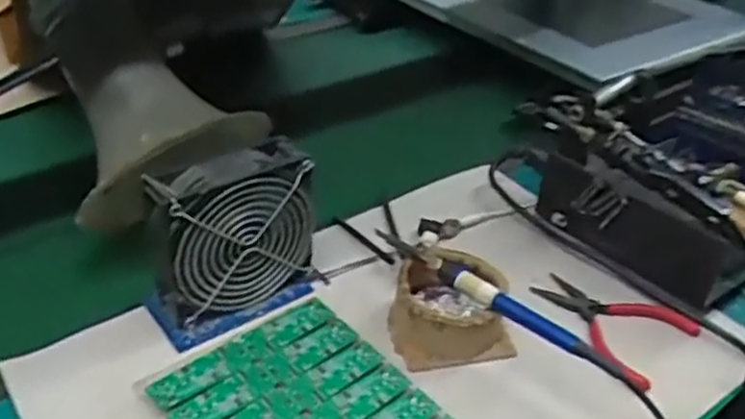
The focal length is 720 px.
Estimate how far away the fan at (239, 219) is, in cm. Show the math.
Edge pixels: (158, 254), (314, 207)
Actual size across the view ≈ 12.5 cm
Size in pixels = √((314 − 158)² + (254 − 207)²) = 163 px
Distance from the camera = focal length × actual size ÷ size in pixels = 720 × 12.5 ÷ 163 = 55.2 cm
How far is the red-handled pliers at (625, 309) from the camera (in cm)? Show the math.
Edge pixels: (531, 286), (647, 390)
Actual size across the view ≈ 12.4 cm
Size in pixels = √((647 − 531)² + (390 − 286)²) = 156 px
Distance from the camera = focal length × actual size ÷ size in pixels = 720 × 12.4 ÷ 156 = 57.2 cm
